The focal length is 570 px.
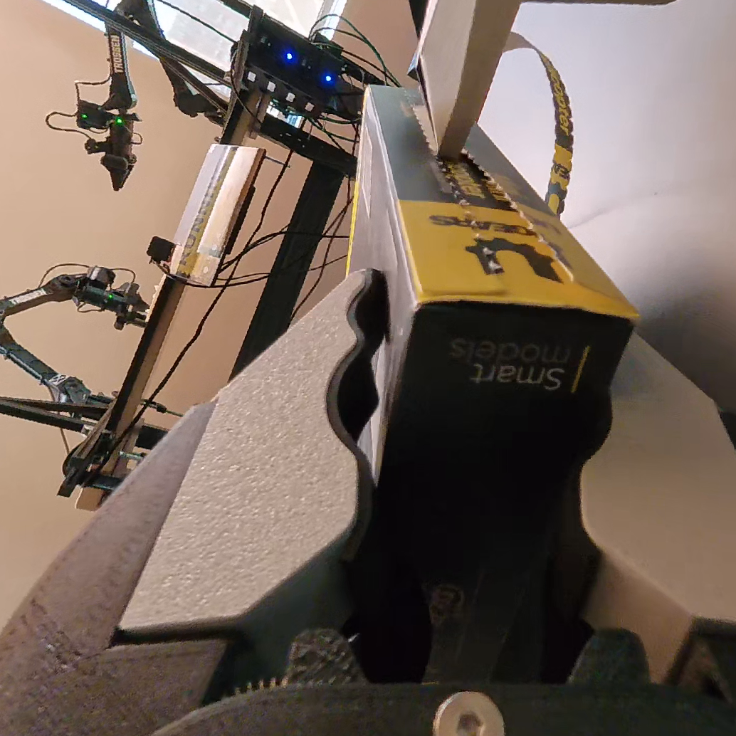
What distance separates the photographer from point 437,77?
13.0 centimetres

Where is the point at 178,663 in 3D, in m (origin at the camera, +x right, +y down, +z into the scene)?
(-0.018, 0.030, 0.065)

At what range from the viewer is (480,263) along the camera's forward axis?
87mm

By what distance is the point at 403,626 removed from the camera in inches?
4.15

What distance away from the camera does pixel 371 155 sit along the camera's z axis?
18.2cm

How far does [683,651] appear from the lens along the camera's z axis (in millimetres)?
59

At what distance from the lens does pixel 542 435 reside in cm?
8.9

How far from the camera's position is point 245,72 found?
1.242m

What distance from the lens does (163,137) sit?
2385mm

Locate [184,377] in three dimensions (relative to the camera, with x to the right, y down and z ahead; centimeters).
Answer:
(-68.5, 2.3, 245.9)

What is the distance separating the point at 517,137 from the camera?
11.75 inches
